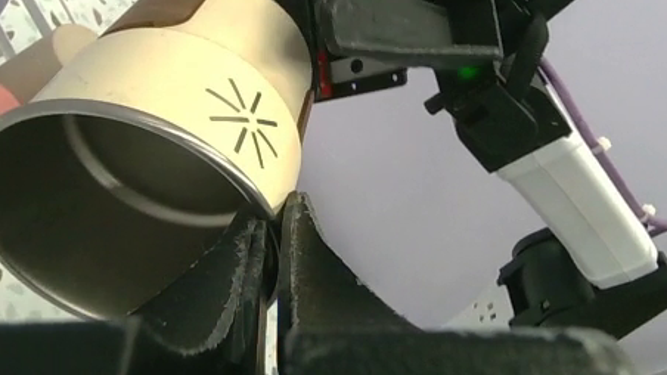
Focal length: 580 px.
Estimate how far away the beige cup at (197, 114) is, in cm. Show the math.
Actual size ≈ 10.4 cm
Edge pixels: (14, 269), (298, 31)
Apparent size = √((298 - 14)² + (269 - 31)²) = 371 px
Depth = focal length × actual size / apparent size = 580 × 10.4 / 371 = 16.3 cm
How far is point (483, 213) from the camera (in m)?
0.884
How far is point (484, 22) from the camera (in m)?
0.200
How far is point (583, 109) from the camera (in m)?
0.795
